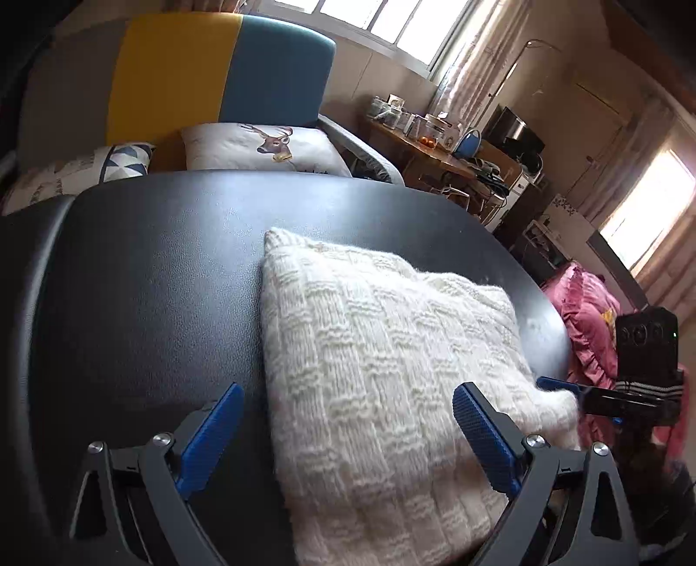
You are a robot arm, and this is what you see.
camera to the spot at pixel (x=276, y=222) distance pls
Roughly 29.1 centimeters
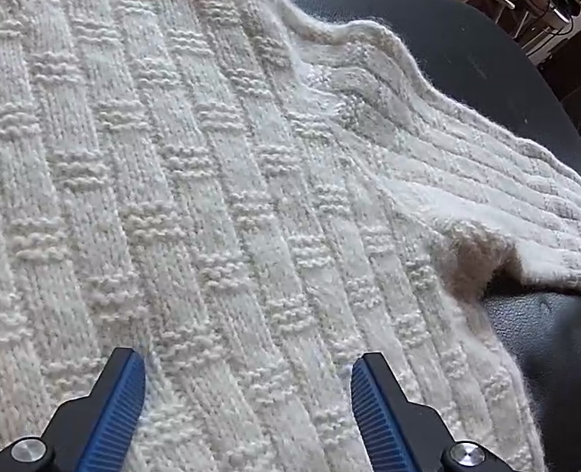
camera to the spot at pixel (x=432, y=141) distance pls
Roughly 24.9 centimeters
